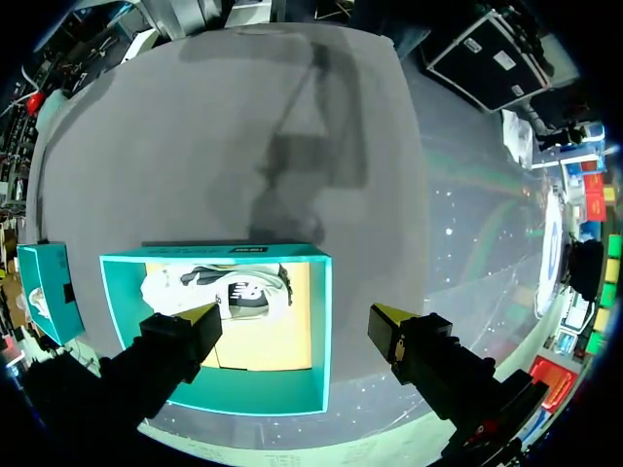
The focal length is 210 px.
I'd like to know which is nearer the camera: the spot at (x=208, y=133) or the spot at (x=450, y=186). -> The spot at (x=208, y=133)
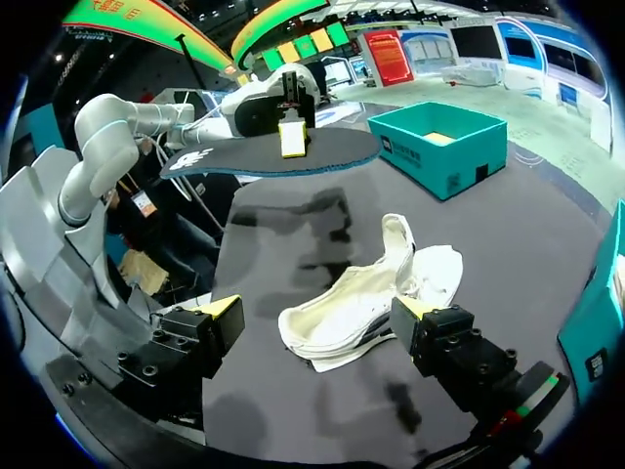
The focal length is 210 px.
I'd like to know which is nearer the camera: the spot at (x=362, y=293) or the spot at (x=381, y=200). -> The spot at (x=362, y=293)
